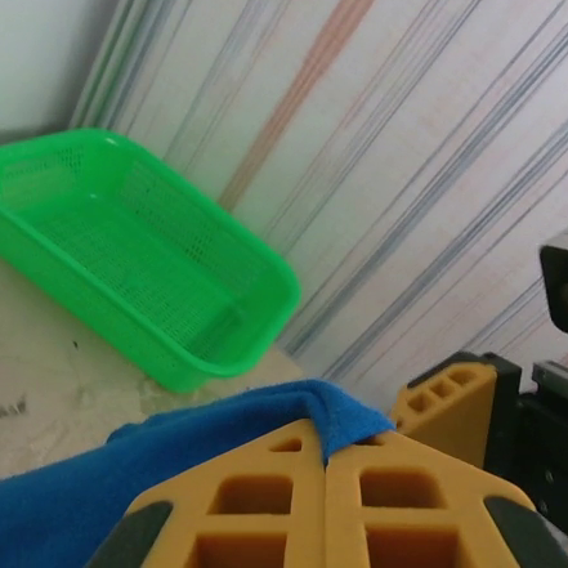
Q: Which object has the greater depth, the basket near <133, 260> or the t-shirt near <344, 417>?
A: It would be the basket.
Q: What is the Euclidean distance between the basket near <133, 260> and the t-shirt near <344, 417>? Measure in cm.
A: Close to 66.4 centimeters.
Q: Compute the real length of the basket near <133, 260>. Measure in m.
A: 0.377 meters end to end.
